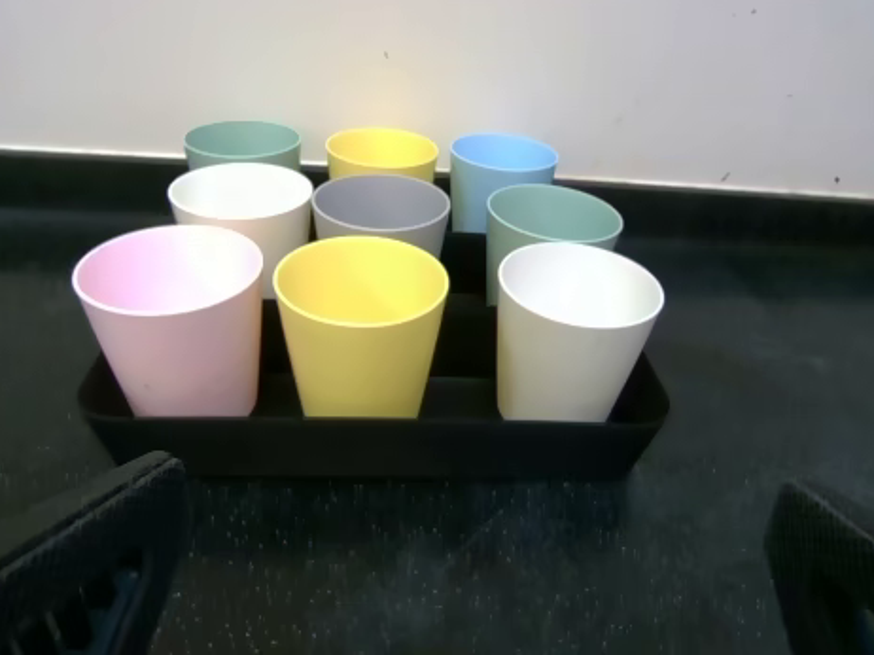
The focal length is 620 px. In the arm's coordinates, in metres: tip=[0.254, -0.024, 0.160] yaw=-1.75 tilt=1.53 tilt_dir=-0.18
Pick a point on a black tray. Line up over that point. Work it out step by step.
Black tray: pixel (456, 443)
Where the gripper would land: below the picture
Error right in the picture ≈ 0.005 m
Error up in the picture ≈ 0.156 m
Picture right, in the arm's axes = (cos(yaw), sin(yaw)) = (cos(-1.75), sin(-1.75)) = (-0.178, -0.984)
Picture up, in the arm's axes = (-sin(yaw), cos(yaw)) = (0.984, -0.178)
Move = error right × picture right + error up × picture up = 0.005 × (-0.178, -0.984) + 0.156 × (0.984, -0.178) = (0.153, -0.033) m
Target = tip + move = (0.254, -0.024) + (0.153, -0.033) = (0.407, -0.057) m
Length of the move = √(0.153² + (-0.033)²) = 0.157 m
Lined up already (within 0.02 m)? 0.157 ≥ 0.02, so no
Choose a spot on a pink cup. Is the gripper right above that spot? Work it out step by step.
Pink cup: pixel (167, 288)
Where the gripper would land: below the picture
Error right in the picture ≈ -0.146 m
Error up in the picture ≈ 0.194 m
Picture right, in the arm's axes = (cos(yaw), sin(yaw)) = (cos(-1.75), sin(-1.75)) = (-0.178, -0.984)
Picture up, in the arm's axes = (-sin(yaw), cos(yaw)) = (0.984, -0.178)
Move = error right × picture right + error up × picture up = -0.146 × (-0.178, -0.984) + 0.194 × (0.984, -0.178) = (0.217, 0.109) m
Target = tip + move = (0.254, -0.024) + (0.217, 0.109) = (0.471, 0.085) m
Length of the move = √(0.217² + 0.109²) = 0.243 m
Lined up (within 0.02 m)? 0.243 ≥ 0.02, so no
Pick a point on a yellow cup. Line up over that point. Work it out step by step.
Yellow cup: pixel (360, 284)
Where the gripper would land: below the picture
Error right in the picture ≈ -0.054 m
Error up in the picture ≈ 0.219 m
Picture right, in the arm's axes = (cos(yaw), sin(yaw)) = (cos(-1.75), sin(-1.75)) = (-0.178, -0.984)
Picture up, in the arm's axes = (-sin(yaw), cos(yaw)) = (0.984, -0.178)
Move = error right × picture right + error up × picture up = -0.054 × (-0.178, -0.984) + 0.219 × (0.984, -0.178) = (0.225, 0.014) m
Target = tip + move = (0.254, -0.024) + (0.225, 0.014) = (0.479, -0.010) m
Length of the move = √(0.225² + 0.014²) = 0.225 m
Lined up already (within 0.02 m)? 0.225 ≥ 0.02, so no
